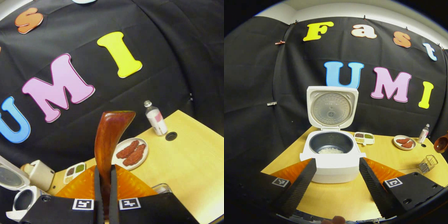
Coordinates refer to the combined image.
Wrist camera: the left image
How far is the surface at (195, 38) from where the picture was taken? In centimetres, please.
44.0 centimetres
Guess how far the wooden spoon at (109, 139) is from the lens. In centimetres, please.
10.8 centimetres
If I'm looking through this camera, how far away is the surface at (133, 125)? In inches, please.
29.3 inches
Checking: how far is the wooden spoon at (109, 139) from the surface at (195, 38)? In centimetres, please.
75.1 centimetres
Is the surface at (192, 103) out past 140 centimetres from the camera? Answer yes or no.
no
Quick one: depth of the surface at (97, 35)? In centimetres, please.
56.8 centimetres
